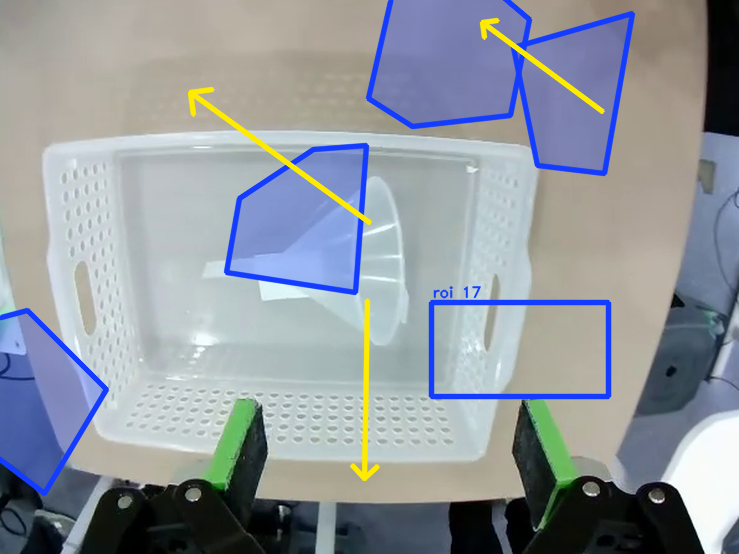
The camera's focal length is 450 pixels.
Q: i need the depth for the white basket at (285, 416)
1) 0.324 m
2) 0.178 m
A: 1
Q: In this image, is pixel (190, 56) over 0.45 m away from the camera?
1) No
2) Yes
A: 1
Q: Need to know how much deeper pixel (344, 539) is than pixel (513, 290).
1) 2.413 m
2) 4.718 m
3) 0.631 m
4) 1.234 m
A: 4
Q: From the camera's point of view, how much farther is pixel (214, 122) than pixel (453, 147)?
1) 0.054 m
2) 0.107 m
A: 1
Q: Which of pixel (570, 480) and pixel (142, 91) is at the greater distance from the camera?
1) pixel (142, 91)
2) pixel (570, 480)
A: 1
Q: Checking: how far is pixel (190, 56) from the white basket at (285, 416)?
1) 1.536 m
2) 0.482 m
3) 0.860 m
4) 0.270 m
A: 4
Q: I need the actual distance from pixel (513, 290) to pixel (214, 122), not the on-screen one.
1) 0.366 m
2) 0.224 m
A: 2
